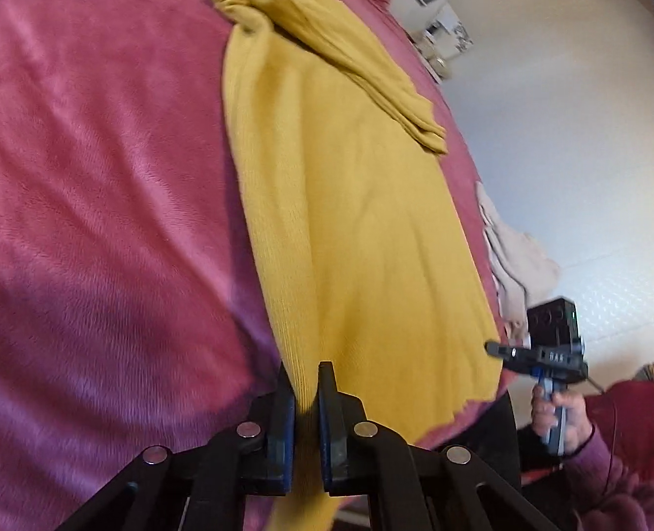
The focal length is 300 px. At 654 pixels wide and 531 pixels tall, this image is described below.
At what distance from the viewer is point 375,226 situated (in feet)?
0.744

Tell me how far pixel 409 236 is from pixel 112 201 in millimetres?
226

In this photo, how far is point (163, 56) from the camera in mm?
131

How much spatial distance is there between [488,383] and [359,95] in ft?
1.226

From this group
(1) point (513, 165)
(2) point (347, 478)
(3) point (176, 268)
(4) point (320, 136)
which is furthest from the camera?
(1) point (513, 165)

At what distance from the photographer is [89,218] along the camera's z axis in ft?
0.293

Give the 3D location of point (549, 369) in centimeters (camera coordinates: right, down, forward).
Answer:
(25.6, 11.0, 26.1)

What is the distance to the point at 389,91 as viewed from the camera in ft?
1.155

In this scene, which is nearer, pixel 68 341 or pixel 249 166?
pixel 68 341

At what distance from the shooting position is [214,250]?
127 mm

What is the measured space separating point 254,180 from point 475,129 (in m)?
2.145

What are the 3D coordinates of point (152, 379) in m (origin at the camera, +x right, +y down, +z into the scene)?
(-0.064, 0.041, 0.093)

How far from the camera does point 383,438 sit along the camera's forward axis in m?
0.075

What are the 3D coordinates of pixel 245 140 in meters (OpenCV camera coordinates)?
(-0.041, -0.066, 0.145)

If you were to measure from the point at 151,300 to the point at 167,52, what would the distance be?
152 mm

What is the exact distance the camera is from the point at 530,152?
1.493 meters

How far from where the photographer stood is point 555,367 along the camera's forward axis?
10.16 inches

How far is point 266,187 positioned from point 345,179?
0.097 m

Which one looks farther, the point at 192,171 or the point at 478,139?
the point at 478,139

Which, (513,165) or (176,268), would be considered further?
(513,165)

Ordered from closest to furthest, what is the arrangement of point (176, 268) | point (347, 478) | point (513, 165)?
point (347, 478)
point (176, 268)
point (513, 165)

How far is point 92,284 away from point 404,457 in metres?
0.115

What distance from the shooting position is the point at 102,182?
9.6cm
